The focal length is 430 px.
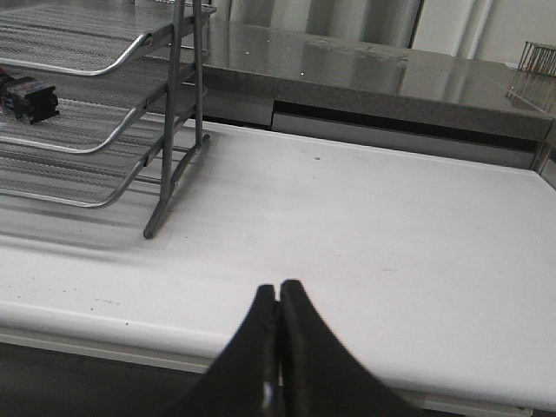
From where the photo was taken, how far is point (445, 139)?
0.726 m

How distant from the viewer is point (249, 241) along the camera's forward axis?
0.446 meters

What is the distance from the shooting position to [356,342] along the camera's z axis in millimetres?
346

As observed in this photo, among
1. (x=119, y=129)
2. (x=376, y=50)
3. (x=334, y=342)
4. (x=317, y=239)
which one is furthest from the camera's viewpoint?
(x=376, y=50)

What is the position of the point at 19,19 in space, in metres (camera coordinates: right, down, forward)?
(-0.307, -0.215, 0.518)

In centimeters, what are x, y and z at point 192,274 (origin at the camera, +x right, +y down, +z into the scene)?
(-7.5, 6.9, 39.0)

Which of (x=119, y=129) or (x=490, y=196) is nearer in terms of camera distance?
(x=119, y=129)

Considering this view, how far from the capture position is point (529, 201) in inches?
24.78

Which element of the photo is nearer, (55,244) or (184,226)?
(55,244)

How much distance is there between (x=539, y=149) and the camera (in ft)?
2.347

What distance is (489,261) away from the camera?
1.554 feet

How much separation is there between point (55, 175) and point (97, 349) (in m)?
0.232

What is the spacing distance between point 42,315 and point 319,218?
0.975 feet

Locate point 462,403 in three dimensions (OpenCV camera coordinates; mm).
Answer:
(144, 158, 332)

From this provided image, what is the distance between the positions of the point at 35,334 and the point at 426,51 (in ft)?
3.786

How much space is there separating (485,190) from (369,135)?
0.199m

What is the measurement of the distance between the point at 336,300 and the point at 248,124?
42.4cm

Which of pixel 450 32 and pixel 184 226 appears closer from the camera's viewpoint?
pixel 184 226

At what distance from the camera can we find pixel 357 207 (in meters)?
0.544

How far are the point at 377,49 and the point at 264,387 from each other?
1149 millimetres

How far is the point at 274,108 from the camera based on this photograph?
72.3cm

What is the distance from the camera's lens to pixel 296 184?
0.578 metres

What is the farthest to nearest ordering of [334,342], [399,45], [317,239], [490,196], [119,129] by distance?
1. [399,45]
2. [490,196]
3. [317,239]
4. [119,129]
5. [334,342]
